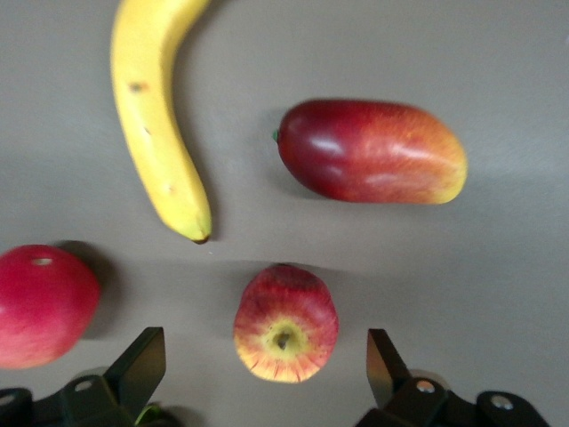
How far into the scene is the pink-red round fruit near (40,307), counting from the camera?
About 20.9 cm
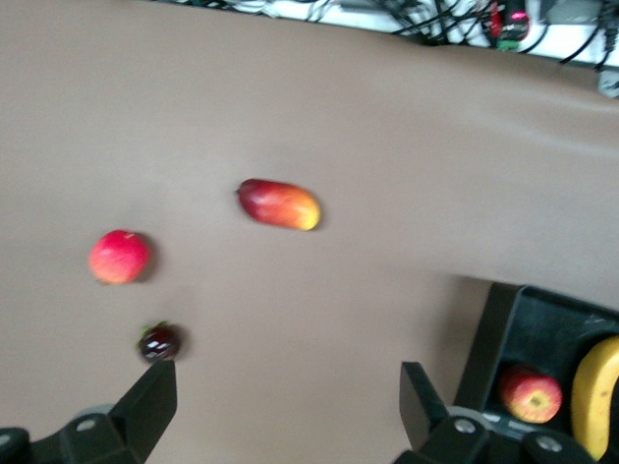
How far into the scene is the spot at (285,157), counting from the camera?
About 58.4 cm
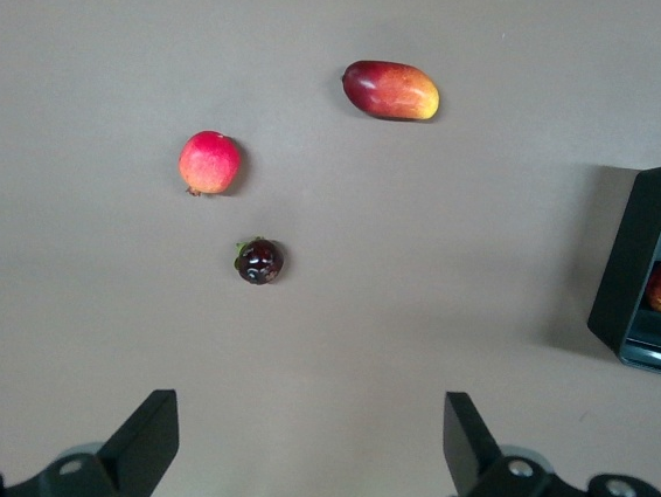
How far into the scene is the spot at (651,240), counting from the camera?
About 50.2 cm
